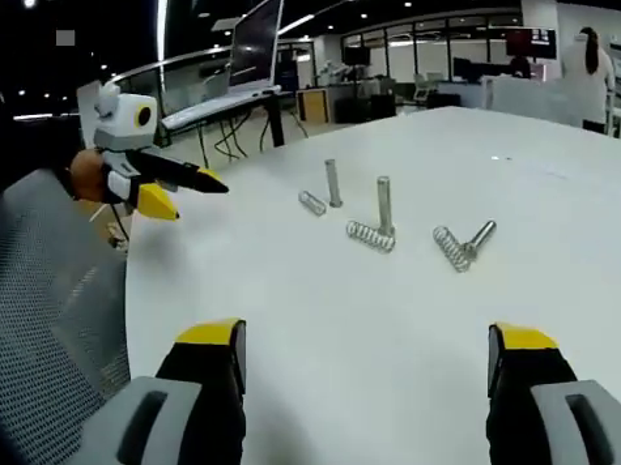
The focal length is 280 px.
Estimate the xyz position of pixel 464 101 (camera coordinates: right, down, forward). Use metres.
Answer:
(2.454, -2.139, 3.630)

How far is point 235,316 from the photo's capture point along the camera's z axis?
0.677ft

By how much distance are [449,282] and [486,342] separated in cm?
6.3

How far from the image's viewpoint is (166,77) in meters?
4.615

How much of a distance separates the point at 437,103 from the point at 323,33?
3.126m

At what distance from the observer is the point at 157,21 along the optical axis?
10.950 ft

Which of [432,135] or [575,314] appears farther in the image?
[432,135]

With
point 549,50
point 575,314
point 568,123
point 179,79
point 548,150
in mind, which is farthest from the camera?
point 179,79

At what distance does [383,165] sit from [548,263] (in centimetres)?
31.5

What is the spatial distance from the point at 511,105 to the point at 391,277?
1.194 m

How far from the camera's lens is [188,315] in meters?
0.214

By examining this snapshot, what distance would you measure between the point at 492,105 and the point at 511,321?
1.207 m

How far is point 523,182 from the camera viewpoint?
0.994ft

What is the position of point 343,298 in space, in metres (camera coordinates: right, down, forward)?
(0.023, 0.050, 0.204)

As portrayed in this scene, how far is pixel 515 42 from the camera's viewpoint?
1927 millimetres

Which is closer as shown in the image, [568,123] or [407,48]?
[568,123]

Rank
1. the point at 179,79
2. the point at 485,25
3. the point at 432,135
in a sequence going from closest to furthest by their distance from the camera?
the point at 432,135, the point at 485,25, the point at 179,79

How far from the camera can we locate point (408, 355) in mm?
149

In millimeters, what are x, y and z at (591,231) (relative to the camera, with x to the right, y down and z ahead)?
(293, 9, 180)

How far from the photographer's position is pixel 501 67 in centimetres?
341.4

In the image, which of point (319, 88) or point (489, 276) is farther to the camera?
point (319, 88)

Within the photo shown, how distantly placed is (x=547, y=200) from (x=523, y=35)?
3.339m

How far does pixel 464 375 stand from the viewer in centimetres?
12.5
